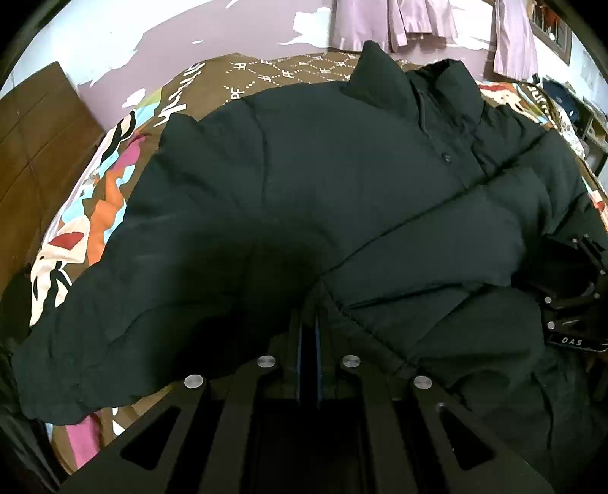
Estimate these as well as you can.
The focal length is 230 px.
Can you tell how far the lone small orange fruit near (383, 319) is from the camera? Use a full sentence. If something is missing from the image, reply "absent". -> absent
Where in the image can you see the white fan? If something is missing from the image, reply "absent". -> absent
I want to know how far pixel (274, 398) is from pixel (325, 165). Use a full sentence. -> Pixel (325, 165) lies at a distance from pixel (274, 398) of about 14.9 cm.
Find a large black puffer jacket. Give the pixel, then the depth in centimetres. If something is missing from the image, reply "absent". -> (323, 171), 15.9 cm
Checking: how far is pixel (248, 208) from my camera right now? Use a full sentence. -> Seen from the camera, pixel (248, 208) lies at a depth of 15.5 cm.
